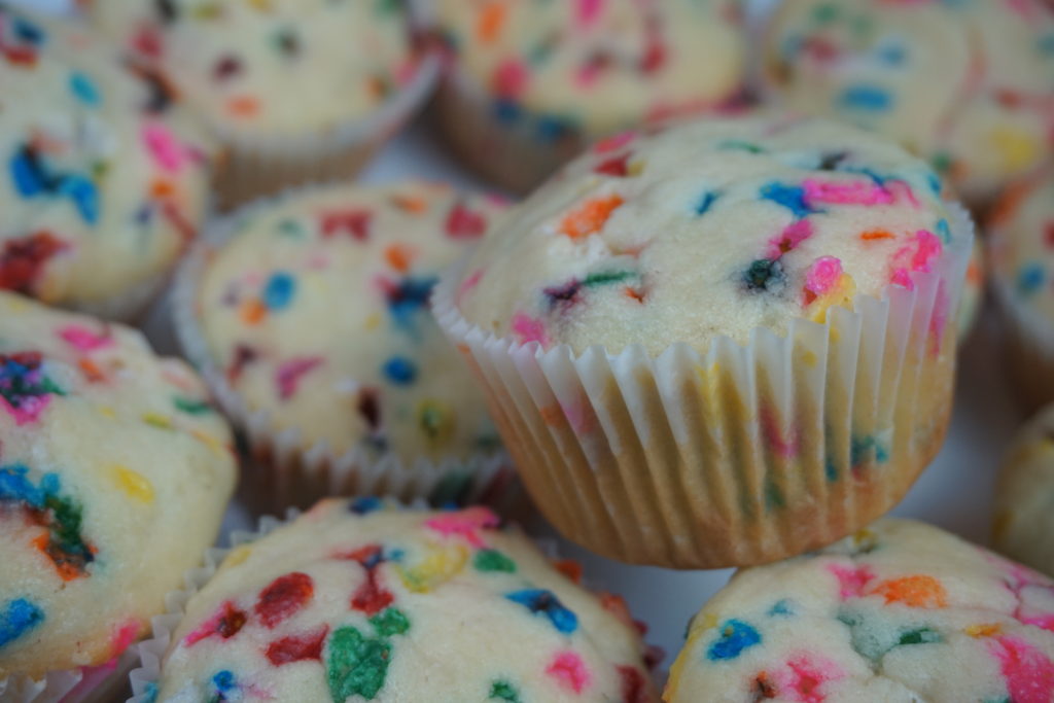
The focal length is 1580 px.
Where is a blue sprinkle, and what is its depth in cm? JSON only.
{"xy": [546, 607], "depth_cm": 21.4}
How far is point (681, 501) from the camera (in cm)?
21.9
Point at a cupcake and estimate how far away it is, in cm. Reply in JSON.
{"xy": [717, 336], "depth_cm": 20.1}
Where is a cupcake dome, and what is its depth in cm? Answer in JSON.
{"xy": [706, 235], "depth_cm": 21.0}
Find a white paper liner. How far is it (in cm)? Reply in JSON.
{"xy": [719, 419], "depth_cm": 20.8}
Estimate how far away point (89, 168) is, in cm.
26.2
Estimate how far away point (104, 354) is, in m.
0.242
